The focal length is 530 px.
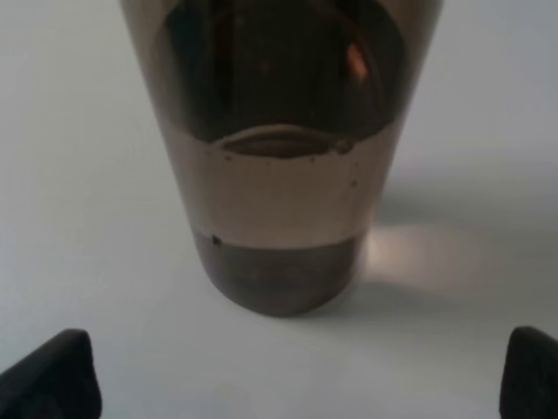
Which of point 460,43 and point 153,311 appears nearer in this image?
point 153,311

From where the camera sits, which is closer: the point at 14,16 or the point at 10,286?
the point at 10,286

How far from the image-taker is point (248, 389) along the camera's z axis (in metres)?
0.177

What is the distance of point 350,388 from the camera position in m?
0.178

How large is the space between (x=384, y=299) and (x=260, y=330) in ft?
0.153

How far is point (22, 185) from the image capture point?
0.698 feet

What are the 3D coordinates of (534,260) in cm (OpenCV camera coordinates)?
(9.7, 1.9, 20.4)

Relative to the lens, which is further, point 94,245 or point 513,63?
point 513,63

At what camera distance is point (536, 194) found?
0.219 metres

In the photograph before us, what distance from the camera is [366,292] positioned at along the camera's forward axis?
0.196 meters

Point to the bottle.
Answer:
[279,174]

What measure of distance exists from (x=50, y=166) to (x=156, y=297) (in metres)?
0.074

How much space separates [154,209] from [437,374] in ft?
0.393

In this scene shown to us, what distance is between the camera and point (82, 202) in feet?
0.688

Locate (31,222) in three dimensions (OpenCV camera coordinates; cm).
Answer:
(-9.5, 0.4, 20.5)

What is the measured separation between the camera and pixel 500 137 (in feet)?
0.767

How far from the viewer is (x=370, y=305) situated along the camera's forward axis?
0.193 m

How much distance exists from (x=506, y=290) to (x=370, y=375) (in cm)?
6.1
